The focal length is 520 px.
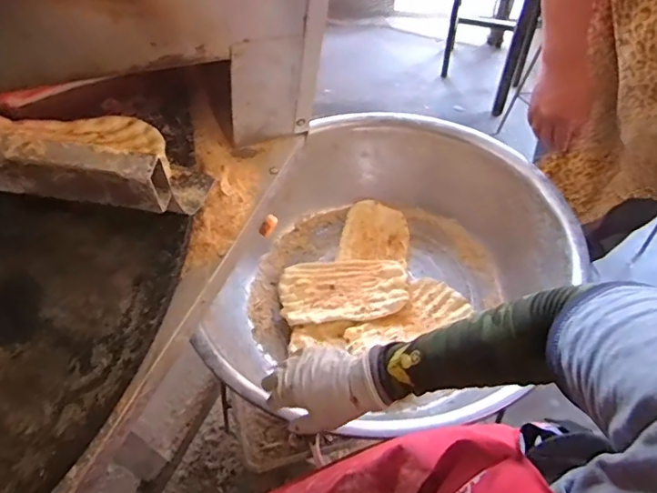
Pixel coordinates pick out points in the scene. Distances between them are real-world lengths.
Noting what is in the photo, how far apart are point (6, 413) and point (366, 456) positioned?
373 millimetres

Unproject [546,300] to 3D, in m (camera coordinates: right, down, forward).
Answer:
(0.182, 0.045, 0.430)

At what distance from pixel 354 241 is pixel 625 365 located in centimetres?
85.3

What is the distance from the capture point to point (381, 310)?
96.1cm

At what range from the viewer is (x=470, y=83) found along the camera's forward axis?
2.175 m

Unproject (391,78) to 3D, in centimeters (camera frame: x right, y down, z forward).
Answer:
(27.1, -71.8, 221.0)

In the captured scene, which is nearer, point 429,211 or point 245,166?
point 245,166

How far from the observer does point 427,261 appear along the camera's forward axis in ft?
3.460

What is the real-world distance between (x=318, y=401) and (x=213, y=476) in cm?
94.3

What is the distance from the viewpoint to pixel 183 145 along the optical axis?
68.3 cm

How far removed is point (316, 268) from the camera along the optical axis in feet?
3.443

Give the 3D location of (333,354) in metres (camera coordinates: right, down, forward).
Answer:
(0.005, 0.118, 0.565)

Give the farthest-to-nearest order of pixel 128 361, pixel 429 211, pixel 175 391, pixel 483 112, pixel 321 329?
pixel 483 112 > pixel 175 391 > pixel 429 211 > pixel 321 329 > pixel 128 361

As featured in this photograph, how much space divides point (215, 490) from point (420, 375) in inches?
40.04

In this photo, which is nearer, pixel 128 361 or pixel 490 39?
pixel 128 361

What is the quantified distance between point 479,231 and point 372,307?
27.2 centimetres

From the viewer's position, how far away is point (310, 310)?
0.978 metres

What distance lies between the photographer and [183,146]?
68.1 cm

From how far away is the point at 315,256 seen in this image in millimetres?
1073

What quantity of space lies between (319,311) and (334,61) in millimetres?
1511

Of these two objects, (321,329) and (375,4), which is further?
(375,4)

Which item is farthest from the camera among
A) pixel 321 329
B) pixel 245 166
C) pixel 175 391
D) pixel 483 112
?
pixel 483 112

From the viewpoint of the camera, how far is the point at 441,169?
1051 mm
